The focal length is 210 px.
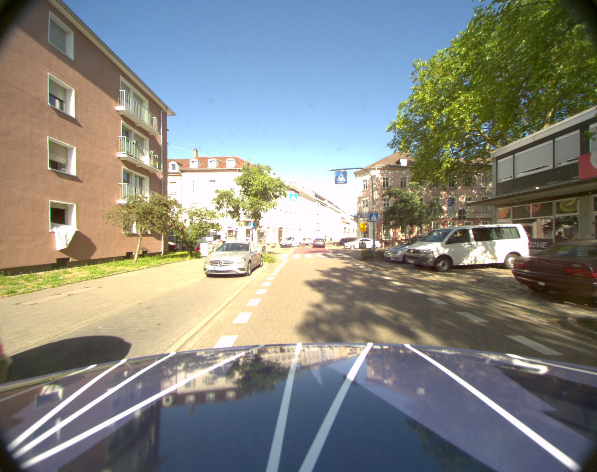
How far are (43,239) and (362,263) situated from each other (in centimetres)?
1517

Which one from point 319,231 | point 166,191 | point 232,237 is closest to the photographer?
point 166,191

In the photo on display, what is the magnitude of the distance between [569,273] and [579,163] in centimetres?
821

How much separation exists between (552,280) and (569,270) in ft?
1.26

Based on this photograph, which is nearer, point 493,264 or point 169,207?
point 493,264

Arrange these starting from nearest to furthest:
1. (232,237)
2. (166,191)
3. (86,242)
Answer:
(86,242) → (166,191) → (232,237)

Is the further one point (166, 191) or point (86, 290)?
point (166, 191)

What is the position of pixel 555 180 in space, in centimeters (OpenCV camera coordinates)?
(1373, -310, 1124)

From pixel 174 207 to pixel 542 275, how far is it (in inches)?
605

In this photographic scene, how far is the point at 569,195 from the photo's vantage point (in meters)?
10.7

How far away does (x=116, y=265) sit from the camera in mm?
11092

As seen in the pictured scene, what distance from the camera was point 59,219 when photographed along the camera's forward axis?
39.7 feet

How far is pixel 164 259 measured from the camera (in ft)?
46.8

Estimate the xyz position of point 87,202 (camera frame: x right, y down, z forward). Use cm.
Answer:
(-1096, -185, 1083)

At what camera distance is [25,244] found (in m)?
8.36

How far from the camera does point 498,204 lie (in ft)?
47.3

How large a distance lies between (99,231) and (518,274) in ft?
58.2

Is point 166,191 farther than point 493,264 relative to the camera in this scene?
Yes

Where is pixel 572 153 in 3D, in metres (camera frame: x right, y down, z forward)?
(13.74, -4.25, 10.58)

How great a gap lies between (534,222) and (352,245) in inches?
622

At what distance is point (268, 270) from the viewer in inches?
423

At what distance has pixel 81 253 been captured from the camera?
10.5 meters

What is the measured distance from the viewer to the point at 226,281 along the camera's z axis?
812cm
